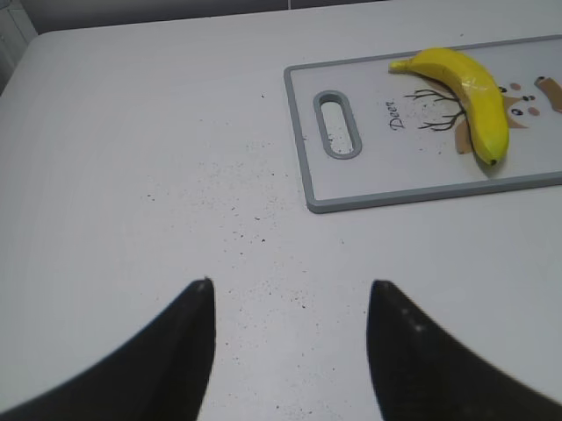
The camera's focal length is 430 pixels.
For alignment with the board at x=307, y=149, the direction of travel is right.
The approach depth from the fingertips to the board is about 34.1 cm.
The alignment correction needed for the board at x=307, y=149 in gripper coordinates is 2.1 cm right and 3.9 cm down.
